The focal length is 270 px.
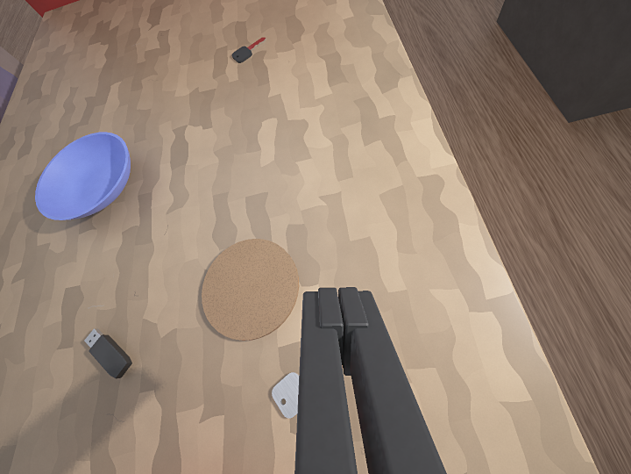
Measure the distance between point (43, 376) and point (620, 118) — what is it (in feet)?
5.85

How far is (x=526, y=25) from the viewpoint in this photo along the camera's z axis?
121.3 centimetres

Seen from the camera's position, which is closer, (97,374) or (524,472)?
(524,472)

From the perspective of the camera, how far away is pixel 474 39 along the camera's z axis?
1.38 m

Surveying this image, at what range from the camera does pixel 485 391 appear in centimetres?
17.7

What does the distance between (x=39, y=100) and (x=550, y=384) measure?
0.66 meters

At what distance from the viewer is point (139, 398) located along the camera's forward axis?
21.5 cm

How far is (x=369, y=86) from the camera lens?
29.2cm

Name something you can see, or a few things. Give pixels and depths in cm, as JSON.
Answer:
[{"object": "coaster", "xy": [250, 290], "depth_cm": 22.7}, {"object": "bowl", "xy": [83, 177], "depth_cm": 31.4}, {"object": "plug", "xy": [108, 354], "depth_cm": 22.5}, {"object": "key", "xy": [287, 393], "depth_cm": 19.4}]

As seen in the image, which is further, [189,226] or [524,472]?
[189,226]

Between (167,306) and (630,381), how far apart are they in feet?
4.04

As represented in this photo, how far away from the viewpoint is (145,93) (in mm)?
358

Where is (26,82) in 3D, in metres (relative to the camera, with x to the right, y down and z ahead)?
(-0.450, -0.241, 0.423)

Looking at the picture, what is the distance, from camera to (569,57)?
1.05m

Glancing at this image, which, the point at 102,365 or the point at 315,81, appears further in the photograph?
the point at 315,81

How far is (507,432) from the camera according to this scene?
0.17m

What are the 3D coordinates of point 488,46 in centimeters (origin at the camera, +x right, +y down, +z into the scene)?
(85.5, -94.2, 134.4)

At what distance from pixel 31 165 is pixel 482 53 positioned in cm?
173.6
